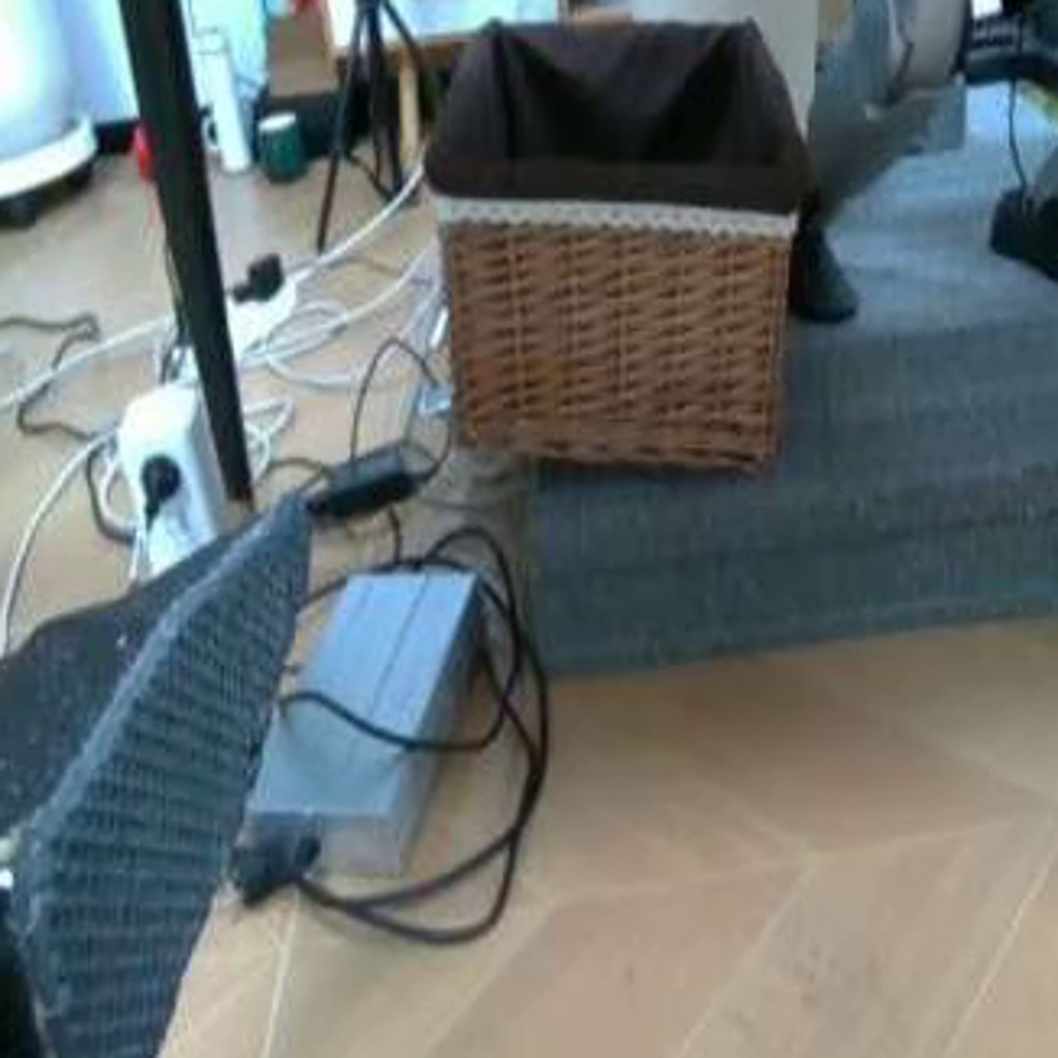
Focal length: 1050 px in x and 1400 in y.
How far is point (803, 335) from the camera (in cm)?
116.4
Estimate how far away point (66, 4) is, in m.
2.384
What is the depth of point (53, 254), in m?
2.021
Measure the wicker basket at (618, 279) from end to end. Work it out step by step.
Actual size ~ 45.0 cm
Opposite edges: (618, 30), (618, 462)
Apparent size = 462 - 30 = 432 px
